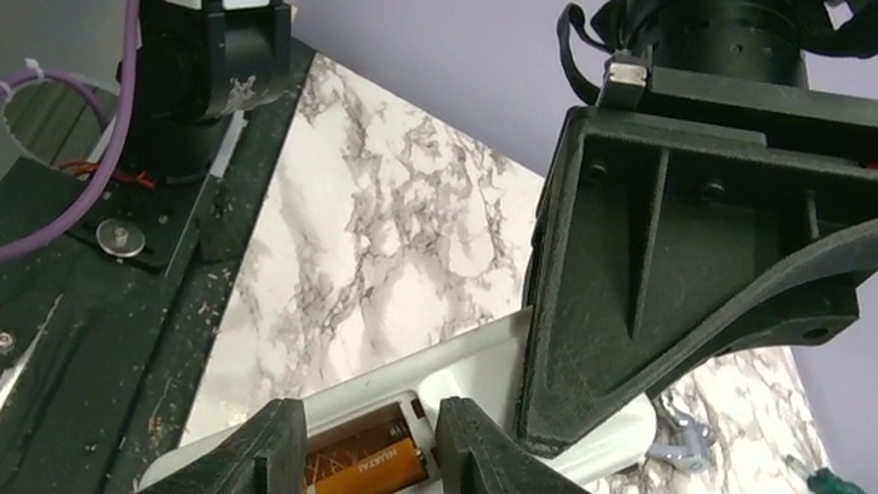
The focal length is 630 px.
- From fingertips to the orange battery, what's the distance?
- Approximately 1.5 cm.
